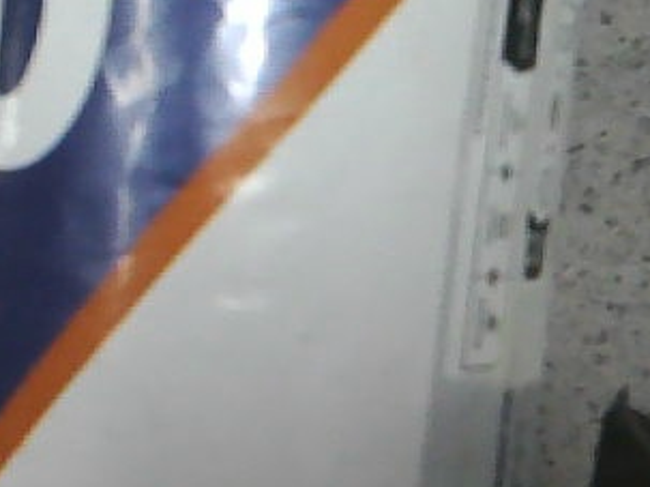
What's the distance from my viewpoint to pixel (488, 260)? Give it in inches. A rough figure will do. Approximately 4 in.
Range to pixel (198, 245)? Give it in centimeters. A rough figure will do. Around 8 cm.
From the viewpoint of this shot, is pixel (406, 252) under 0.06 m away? no
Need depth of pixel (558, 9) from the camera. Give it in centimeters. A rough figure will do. I'd estimate 9 cm.
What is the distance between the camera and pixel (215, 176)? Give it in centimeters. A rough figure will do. Around 8 cm.
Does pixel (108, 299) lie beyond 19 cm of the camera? no
